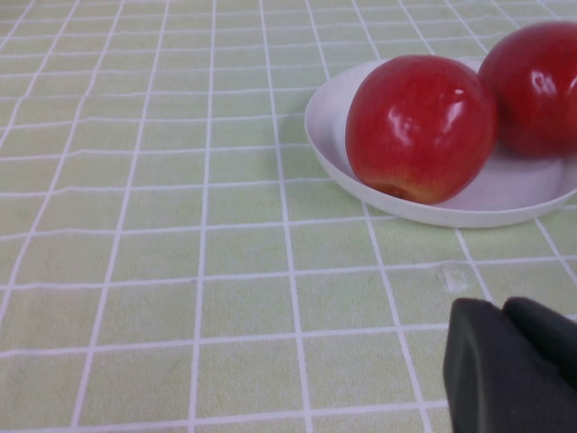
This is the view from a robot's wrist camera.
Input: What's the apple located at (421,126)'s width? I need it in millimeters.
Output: Probably around 80 millimeters.
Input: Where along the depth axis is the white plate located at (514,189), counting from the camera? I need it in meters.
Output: Maybe 0.333 meters.
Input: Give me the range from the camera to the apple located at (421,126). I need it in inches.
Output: 10.9 inches or so.
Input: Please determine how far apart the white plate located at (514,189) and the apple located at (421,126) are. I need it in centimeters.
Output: Approximately 9.4 centimeters.
